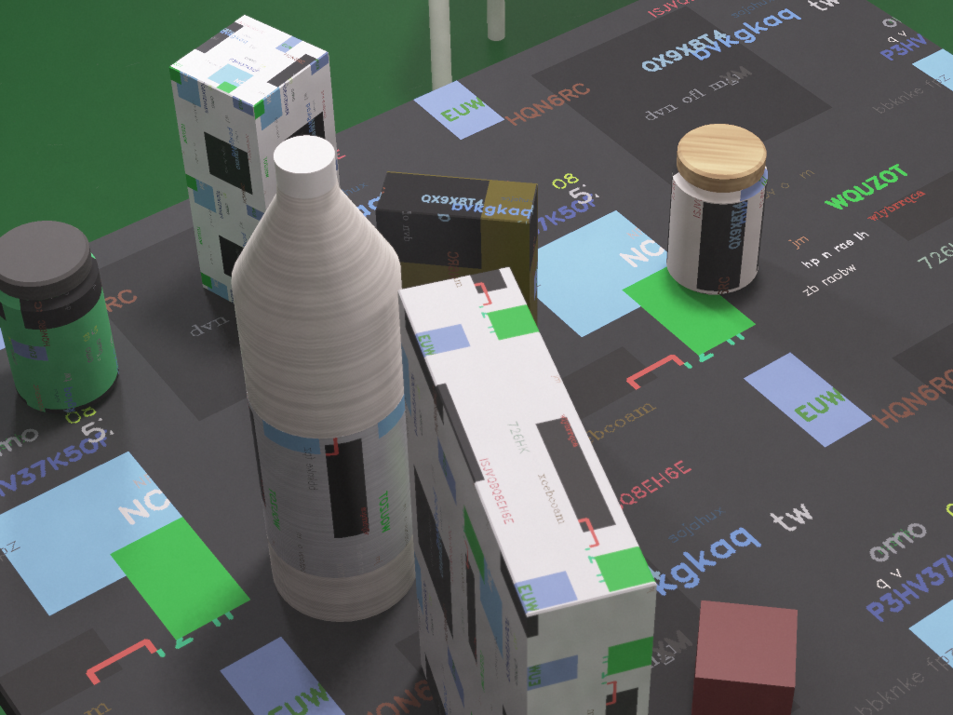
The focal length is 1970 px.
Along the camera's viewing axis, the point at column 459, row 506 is 89 centimetres out.
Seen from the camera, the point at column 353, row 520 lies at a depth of 109 centimetres.
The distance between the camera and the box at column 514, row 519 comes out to 82 centimetres.
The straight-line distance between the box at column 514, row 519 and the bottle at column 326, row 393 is 22 centimetres.
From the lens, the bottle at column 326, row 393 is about 102 centimetres away.
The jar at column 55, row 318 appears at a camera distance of 122 centimetres.
